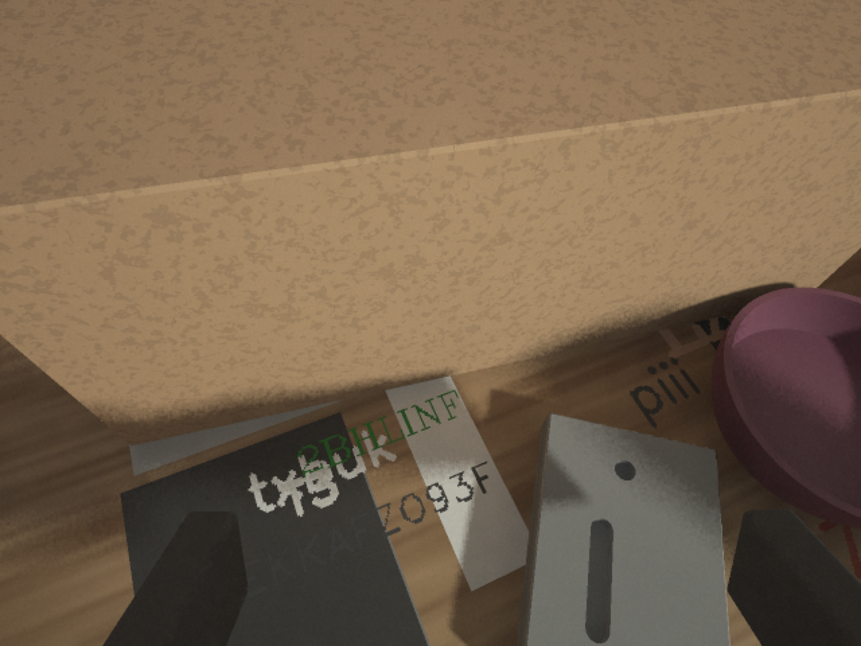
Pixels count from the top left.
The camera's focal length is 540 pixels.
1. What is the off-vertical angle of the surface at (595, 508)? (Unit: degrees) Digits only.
90
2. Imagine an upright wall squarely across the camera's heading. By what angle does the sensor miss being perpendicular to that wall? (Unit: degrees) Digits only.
33
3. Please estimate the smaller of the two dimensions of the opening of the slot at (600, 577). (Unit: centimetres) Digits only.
0.6
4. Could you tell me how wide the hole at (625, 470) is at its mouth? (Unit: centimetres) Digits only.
0.6
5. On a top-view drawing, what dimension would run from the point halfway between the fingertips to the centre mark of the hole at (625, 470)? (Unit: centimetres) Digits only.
4.9
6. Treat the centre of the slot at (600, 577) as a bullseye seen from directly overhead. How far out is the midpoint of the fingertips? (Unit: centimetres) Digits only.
3.1
